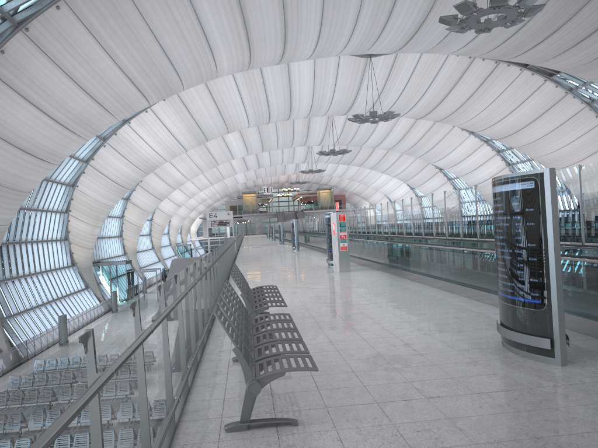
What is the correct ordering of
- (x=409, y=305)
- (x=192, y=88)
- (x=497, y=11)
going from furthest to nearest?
1. (x=192, y=88)
2. (x=497, y=11)
3. (x=409, y=305)

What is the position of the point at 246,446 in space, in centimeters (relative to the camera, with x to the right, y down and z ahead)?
(-36, 151, 350)

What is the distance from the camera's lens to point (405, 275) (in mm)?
12939

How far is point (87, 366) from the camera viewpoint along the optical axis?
225 centimetres

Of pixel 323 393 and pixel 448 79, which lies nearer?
pixel 323 393

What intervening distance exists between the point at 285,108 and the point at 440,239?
33224 mm

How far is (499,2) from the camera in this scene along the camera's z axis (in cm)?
1897

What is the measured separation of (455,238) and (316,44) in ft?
61.5

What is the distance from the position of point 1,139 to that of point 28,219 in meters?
12.0

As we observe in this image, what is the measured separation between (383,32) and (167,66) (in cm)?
1195

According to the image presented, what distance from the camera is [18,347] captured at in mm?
27531

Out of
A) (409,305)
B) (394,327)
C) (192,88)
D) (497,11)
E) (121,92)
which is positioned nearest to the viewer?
(394,327)

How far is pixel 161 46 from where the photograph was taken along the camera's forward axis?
2463cm

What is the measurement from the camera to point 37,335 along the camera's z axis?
30.1m

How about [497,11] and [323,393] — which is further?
[497,11]

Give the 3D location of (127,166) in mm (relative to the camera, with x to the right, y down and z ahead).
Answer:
(-14320, -4790, 43121)

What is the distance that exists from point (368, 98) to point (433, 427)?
4393 cm

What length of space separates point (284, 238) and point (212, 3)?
1328 inches

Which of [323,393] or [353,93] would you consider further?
[353,93]

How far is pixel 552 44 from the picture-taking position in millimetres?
30116

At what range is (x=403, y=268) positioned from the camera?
13.4 metres

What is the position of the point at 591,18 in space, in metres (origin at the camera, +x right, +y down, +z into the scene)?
(15.48, -10.88, 27.38)

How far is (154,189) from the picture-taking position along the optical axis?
61.4 metres
